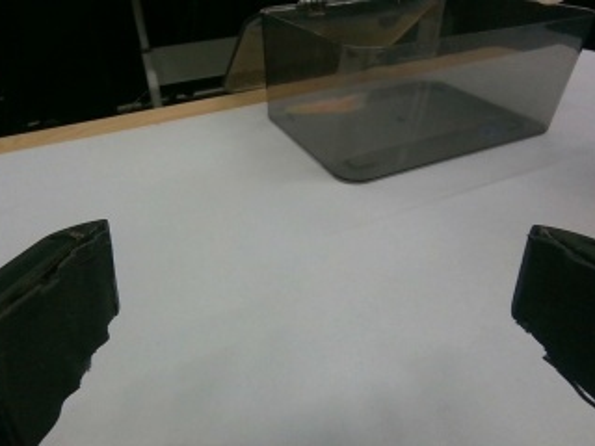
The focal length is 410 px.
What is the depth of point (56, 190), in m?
0.32
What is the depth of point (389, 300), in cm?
21.5
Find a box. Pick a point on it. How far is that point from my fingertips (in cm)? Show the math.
Where the fingertips would meet: at (311, 250), depth ≈ 11.4 cm
Box: at (411, 82), depth ≈ 27.2 cm
Forward = object depth - fingertip depth = 27.2 - 11.4 = 15.8 cm
Right of the fingertips ≈ 8.1 cm
Down from the fingertips ≈ -10.3 cm
Straight-line distance = sqrt(forward^2 + right^2 + down^2) = sqrt(15.8^2 + 8.1^2 + (-10.3)^2) = 20.5 cm
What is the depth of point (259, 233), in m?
0.27
